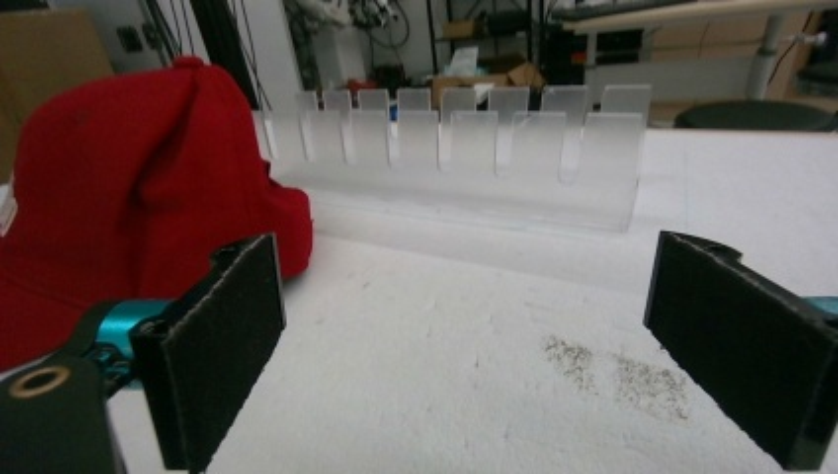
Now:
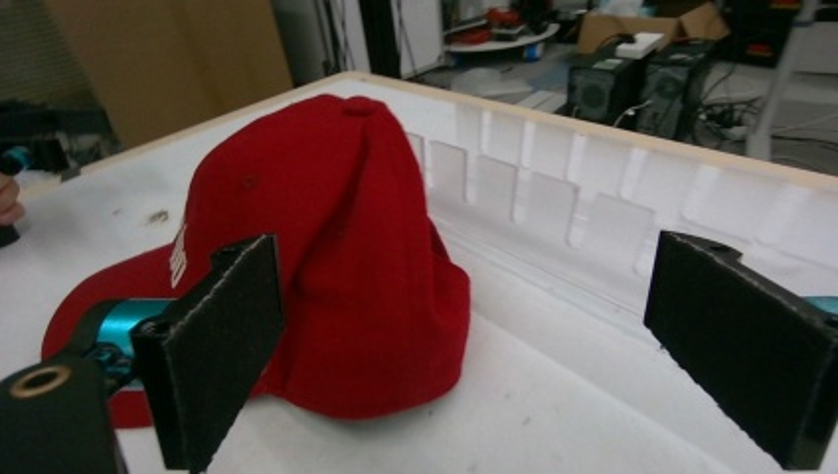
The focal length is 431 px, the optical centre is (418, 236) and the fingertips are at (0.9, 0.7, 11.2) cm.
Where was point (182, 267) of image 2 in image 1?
[12, 215]
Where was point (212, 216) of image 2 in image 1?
[44, 154]
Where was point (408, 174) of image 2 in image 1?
[236, 105]
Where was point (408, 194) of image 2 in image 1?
[236, 118]
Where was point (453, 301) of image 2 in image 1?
[289, 195]
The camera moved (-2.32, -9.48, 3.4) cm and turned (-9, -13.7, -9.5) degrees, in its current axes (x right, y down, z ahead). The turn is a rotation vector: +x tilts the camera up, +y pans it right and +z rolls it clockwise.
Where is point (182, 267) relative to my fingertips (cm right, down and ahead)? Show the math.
Match in image 1: (12, 215)
Lens distortion: small
Without the rotation = (12, 215) rotated by (9, 13.7, 9.5) degrees = (177, 105)
Disparity in y = 105 − 267 = -162 px
Pixels from centre = 105 − 236 = -131 px
Depth = (focal length × move down − pixels from centre × move ahead) / disparity = (431 × (-9.48) − (-131) × 3.4) / (-162) = (-4085.88 − (-445.4)) / (-162) = -3640.48 / (-162) = 22.5 cm
Right of the camera = (x − centre x) × depth / focal length = (182 − 418) × 22.5 / 431 = -12.3 cm
Down from the camera = (y − centre y) × depth / focal length = (267 − 236) × 22.5 / 431 = 1.6 cm
Offset = (right, down, depth) − fingertips = (-12.3, 1.6, 22.5) − (0.9, 0.7, 11.2) = (-13.2, 0.9, 11.3) cm
Would the fingertips close on that exact spot? no
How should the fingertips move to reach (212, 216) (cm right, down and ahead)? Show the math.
Match in image 1: (44, 154)
Lens distortion: small
Without the rotation = (44, 154) rotated by (9, 13.7, 9.5) degrees = (204, 52)
Disparity in y = 52 − 216 = -164 px
Pixels from centre = 52 − 236 = -184 px
Depth = (focal length × move down − pixels from centre × move ahead) / disparity = (431 × (-9.48) − (-184) × 3.4) / (-164) = (-4085.88 − (-625.6)) / (-164) = -3460.28 / (-164) = 21.1 cm
Right of the camera = (x − centre x) × depth / focal length = (212 − 418) × 21.1 / 431 = -10.1 cm
Down from the camera = (y − centre y) × depth / focal length = (216 − 236) × 21.1 / 431 = -1.0 cm
Offset = (right, down, depth) − fingertips = (-10.1, -1.0, 21.1) − (0.9, 0.7, 11.2) = (-11.0, -1.7, 9.9) cm
Would the fingertips close on that exact spot? no
